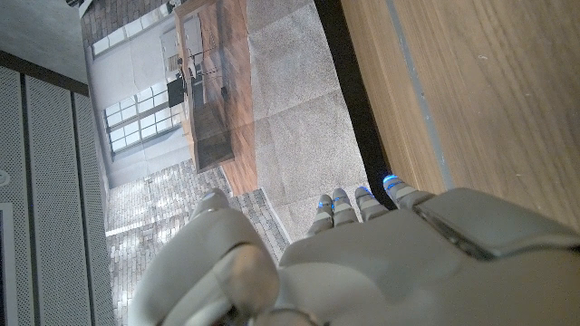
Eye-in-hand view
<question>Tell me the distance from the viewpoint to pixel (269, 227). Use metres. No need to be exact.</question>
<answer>About 0.50 metres.</answer>
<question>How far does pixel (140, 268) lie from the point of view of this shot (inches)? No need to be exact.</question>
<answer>About 23 inches.</answer>
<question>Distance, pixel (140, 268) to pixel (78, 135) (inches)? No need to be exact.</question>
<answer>About 37 inches.</answer>
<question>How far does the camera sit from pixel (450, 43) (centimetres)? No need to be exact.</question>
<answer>About 18 centimetres.</answer>
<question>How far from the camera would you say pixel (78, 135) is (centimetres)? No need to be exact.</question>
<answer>About 106 centimetres.</answer>
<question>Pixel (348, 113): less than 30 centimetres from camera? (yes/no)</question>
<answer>No.</answer>
